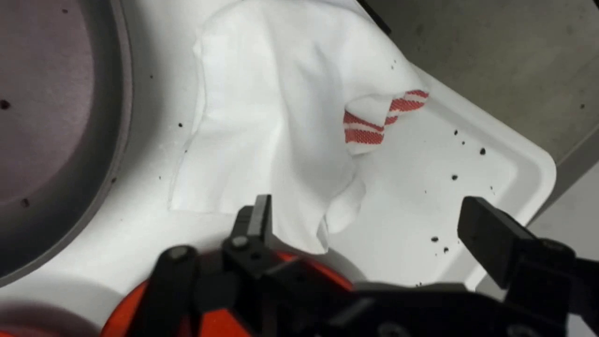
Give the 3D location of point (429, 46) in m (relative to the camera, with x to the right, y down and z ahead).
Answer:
(0.437, -0.415, 1.159)

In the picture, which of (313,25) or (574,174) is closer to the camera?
(313,25)

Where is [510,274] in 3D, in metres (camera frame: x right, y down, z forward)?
(0.076, 0.038, 0.124)

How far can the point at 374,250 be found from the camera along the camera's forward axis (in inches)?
12.51

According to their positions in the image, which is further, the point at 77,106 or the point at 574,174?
the point at 574,174

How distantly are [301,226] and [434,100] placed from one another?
0.481ft

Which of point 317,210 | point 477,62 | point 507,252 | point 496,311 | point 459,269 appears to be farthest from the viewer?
point 477,62

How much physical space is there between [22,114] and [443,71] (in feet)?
3.97

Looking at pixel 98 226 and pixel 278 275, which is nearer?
pixel 278 275

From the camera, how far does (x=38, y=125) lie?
9.70 inches

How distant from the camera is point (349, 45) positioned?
0.23m

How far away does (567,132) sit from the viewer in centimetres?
133.1

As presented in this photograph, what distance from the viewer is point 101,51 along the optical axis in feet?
0.78

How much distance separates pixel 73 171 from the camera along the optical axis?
0.834 ft

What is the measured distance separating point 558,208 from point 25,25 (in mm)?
1559

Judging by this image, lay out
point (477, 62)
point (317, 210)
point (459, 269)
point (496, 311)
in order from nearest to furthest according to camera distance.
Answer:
point (496, 311)
point (317, 210)
point (459, 269)
point (477, 62)

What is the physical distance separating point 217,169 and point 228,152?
0.01 meters

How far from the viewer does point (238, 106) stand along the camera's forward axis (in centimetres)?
24.5

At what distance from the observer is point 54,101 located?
24.3 centimetres

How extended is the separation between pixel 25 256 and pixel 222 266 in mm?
201

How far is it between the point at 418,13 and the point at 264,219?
47.08 inches

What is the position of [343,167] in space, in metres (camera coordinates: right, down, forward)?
(0.033, -0.001, 0.260)

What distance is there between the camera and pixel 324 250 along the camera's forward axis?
272mm
